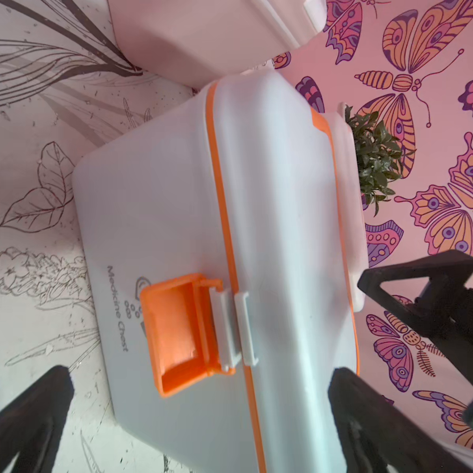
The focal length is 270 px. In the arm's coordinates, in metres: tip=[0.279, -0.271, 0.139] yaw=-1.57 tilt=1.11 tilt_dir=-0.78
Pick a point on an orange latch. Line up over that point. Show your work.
Orange latch: at (181, 340)
Spot straight below the gripper: (36, 345)
Error right in the picture ~ 0.015 m
Error up in the picture ~ 0.009 m
Picture right, in the arm's axes = (cos(yaw), sin(yaw)) = (cos(-1.57), sin(-1.57)) = (0.001, -1.000)
Picture up, in the arm's axes = (-sin(yaw), cos(yaw)) = (1.000, 0.001)
Move = error right * picture right + error up * picture up = 0.015 * (0.001, -1.000) + 0.009 * (1.000, 0.001) = (0.009, -0.015) m
Target = tip + move = (0.279, -0.271) + (0.009, -0.015) = (0.288, -0.286) m
Distance to move = sqrt(0.009**2 + (-0.015)**2) = 0.017 m
Already lined up (within 0.02 m)? 0.017 < 0.02, so yes
